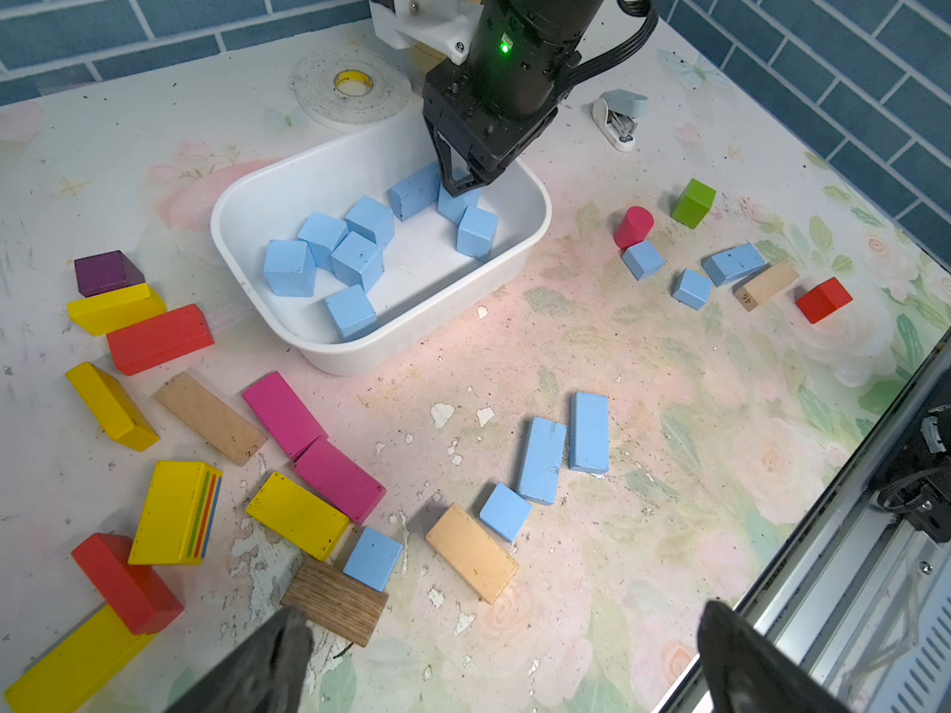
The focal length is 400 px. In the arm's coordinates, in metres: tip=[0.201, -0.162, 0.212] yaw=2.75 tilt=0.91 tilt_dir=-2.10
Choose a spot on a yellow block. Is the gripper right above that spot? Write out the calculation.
Yellow block: pixel (297, 516)
Where the gripper would land: (450, 588)
Error right in the picture ≈ -0.104 m
Error up in the picture ≈ 0.042 m
Picture right, in the arm's axes = (cos(yaw), sin(yaw)) = (cos(2.75), sin(2.75)) = (-0.924, 0.382)
Picture up, in the arm's axes = (-sin(yaw), cos(yaw)) = (-0.382, -0.924)
Move = error right · picture right + error up · picture up = -0.104 · (-0.924, 0.382) + 0.042 · (-0.382, -0.924) = (0.080, -0.079) m
Goal = tip + move = (0.201, -0.162) + (0.080, -0.079) = (0.281, -0.241) m
Distance to move = √(0.080² + (-0.079)²) = 0.112 m
Lined up (within 0.02 m)? 0.112 ≥ 0.02, so no
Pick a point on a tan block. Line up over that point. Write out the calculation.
Tan block: pixel (471, 552)
Where the gripper would land: (450, 588)
Error right in the picture ≈ 0.011 m
Error up in the picture ≈ 0.021 m
Picture right, in the arm's axes = (cos(yaw), sin(yaw)) = (cos(2.75), sin(2.75)) = (-0.924, 0.382)
Picture up, in the arm's axes = (-sin(yaw), cos(yaw)) = (-0.382, -0.924)
Move = error right · picture right + error up · picture up = 0.011 · (-0.924, 0.382) + 0.021 · (-0.382, -0.924) = (-0.018, -0.015) m
Goal = tip + move = (0.201, -0.162) + (-0.018, -0.015) = (0.183, -0.177) m
Distance to move = √((-0.018)² + (-0.015)²) = 0.023 m
Already lined up (within 0.02 m)? 0.023 ≥ 0.02, so no
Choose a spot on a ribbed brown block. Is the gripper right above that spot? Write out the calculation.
Ribbed brown block: pixel (333, 598)
Where the gripper would land: (450, 588)
Error right in the picture ≈ -0.073 m
Error up in the picture ≈ -0.004 m
Picture right, in the arm's axes = (cos(yaw), sin(yaw)) = (cos(2.75), sin(2.75)) = (-0.924, 0.382)
Picture up, in the arm's axes = (-sin(yaw), cos(yaw)) = (-0.382, -0.924)
Move = error right · picture right + error up · picture up = -0.073 · (-0.924, 0.382) + (-0.004) · (-0.382, -0.924) = (0.069, -0.024) m
Goal = tip + move = (0.201, -0.162) + (0.069, -0.024) = (0.270, -0.186) m
Distance to move = √(0.069² + (-0.024)²) = 0.073 m
Lined up (within 0.02 m)? 0.073 ≥ 0.02, so no
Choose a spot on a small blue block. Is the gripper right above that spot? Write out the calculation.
Small blue block: pixel (505, 511)
Where the gripper would land: (450, 588)
Error right in the picture ≈ 0.037 m
Error up in the picture ≈ 0.048 m
Picture right, in the arm's axes = (cos(yaw), sin(yaw)) = (cos(2.75), sin(2.75)) = (-0.924, 0.382)
Picture up, in the arm's axes = (-sin(yaw), cos(yaw)) = (-0.382, -0.924)
Move = error right · picture right + error up · picture up = 0.037 · (-0.924, 0.382) + 0.048 · (-0.382, -0.924) = (-0.053, -0.030) m
Goal = tip + move = (0.201, -0.162) + (-0.053, -0.030) = (0.148, -0.192) m
Distance to move = √((-0.053)² + (-0.030)²) = 0.061 m
Lined up (within 0.02 m)? 0.061 ≥ 0.02, so no
